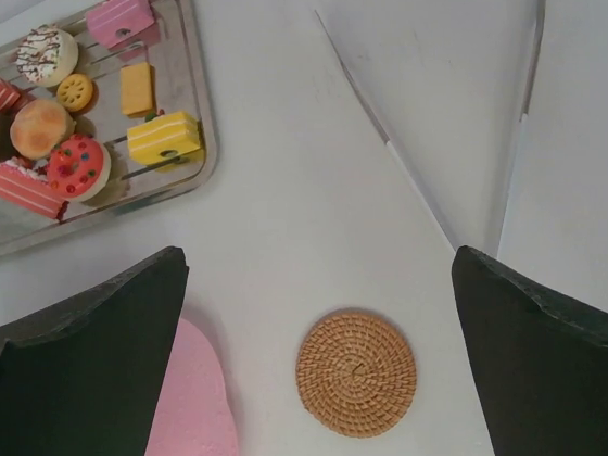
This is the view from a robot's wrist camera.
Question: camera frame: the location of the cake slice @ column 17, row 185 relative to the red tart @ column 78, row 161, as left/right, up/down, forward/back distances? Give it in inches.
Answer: left: 2.7, down: 0.9, forward: 0.3

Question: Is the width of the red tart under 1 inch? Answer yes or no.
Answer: no

